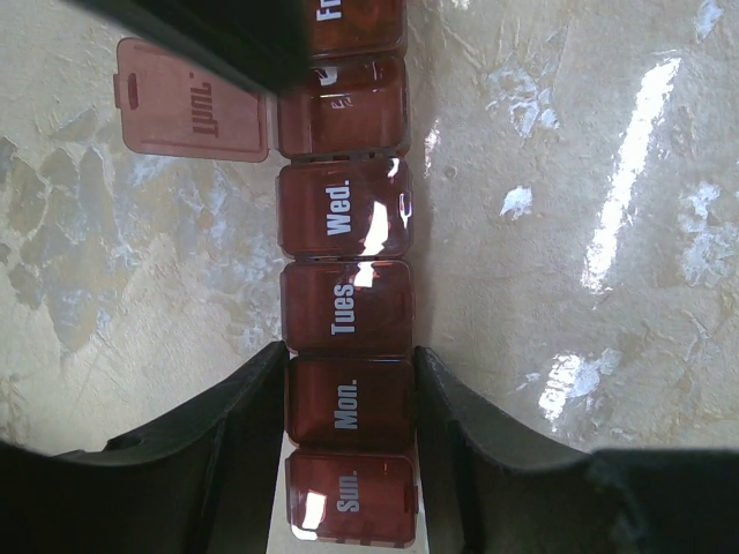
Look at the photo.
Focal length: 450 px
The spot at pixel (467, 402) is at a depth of 3.7 inches.
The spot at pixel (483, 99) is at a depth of 5.5 inches.
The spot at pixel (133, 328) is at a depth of 7.0 inches.
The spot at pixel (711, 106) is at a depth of 4.9 inches.
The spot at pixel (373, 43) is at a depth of 4.8 inches.
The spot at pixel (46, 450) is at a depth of 7.7 inches.
